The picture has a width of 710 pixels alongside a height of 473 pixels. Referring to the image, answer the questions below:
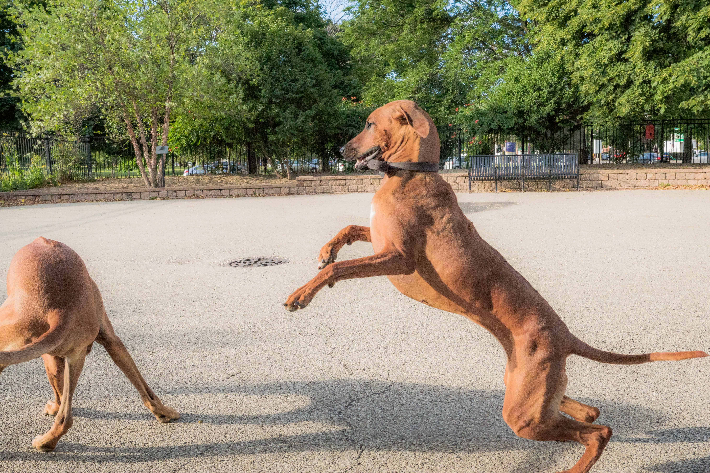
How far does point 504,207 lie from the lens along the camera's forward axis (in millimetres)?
14172

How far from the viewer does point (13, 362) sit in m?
2.23

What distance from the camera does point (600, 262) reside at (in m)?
7.33

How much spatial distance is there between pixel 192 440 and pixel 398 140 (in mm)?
1922

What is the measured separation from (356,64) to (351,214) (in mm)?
26483

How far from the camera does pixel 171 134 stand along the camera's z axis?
25.2 meters

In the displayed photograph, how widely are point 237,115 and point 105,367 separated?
61.9 ft

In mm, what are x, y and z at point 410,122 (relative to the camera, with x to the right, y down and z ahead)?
(241, -498, 2490)

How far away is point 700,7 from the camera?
62.8 feet

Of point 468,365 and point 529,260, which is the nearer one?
point 468,365

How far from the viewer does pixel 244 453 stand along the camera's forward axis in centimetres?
291

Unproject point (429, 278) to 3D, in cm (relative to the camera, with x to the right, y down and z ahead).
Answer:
(32, 18, 242)

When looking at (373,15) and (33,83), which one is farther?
(373,15)

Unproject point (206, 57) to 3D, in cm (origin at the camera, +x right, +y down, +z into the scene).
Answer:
(-516, -621, 1978)

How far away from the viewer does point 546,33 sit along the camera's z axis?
22.0 metres

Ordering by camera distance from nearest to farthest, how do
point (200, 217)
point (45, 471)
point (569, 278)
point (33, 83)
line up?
point (45, 471)
point (569, 278)
point (200, 217)
point (33, 83)

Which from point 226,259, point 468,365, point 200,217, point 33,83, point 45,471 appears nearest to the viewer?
point 45,471

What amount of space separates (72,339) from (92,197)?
17864 millimetres

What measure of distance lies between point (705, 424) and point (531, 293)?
1.57m

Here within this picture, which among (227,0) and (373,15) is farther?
(373,15)

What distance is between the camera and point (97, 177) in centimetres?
2377

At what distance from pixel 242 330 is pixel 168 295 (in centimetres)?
159

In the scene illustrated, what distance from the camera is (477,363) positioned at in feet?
13.4
